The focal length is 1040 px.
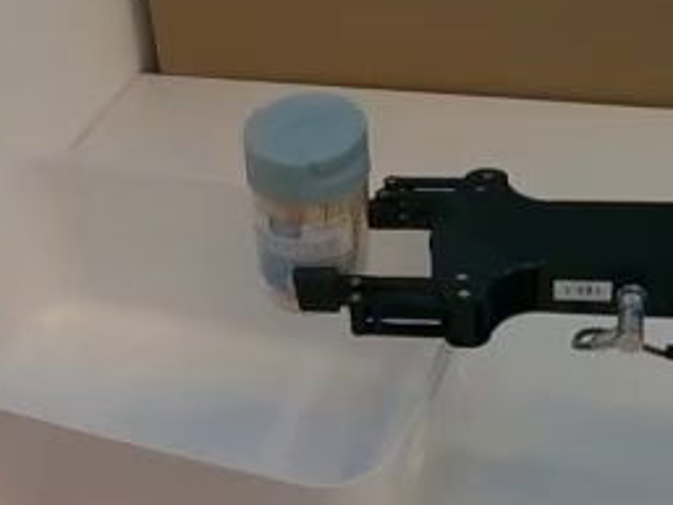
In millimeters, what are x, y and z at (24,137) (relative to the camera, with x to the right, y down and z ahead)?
(-244, -90, 784)

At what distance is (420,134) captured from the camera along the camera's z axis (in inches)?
33.16

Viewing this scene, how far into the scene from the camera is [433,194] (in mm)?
462

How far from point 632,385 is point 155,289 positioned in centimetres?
28.1

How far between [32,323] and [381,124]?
1.133 feet

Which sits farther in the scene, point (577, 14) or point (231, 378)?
point (577, 14)

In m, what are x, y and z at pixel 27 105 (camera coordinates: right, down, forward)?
(-0.241, -0.115, 0.783)

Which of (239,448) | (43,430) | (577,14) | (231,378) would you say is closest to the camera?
(43,430)

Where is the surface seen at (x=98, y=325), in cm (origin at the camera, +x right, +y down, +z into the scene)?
(-15.4, 4.7, 65.2)

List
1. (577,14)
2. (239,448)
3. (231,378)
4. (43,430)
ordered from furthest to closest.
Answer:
(577,14) → (231,378) → (239,448) → (43,430)

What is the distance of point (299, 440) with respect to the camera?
1.888 ft

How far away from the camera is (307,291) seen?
428mm

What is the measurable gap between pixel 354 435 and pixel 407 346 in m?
0.06

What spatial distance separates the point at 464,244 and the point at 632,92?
47.5 centimetres

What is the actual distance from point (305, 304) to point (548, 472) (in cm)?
19.9

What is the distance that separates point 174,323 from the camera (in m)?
0.64

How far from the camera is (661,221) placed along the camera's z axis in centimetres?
42.0

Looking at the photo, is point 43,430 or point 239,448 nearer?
point 43,430

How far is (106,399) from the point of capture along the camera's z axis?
0.61m

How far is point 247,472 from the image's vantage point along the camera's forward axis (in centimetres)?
40.8

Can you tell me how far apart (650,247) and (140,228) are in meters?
0.31

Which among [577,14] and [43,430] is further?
[577,14]

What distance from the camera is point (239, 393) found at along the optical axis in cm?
60.5
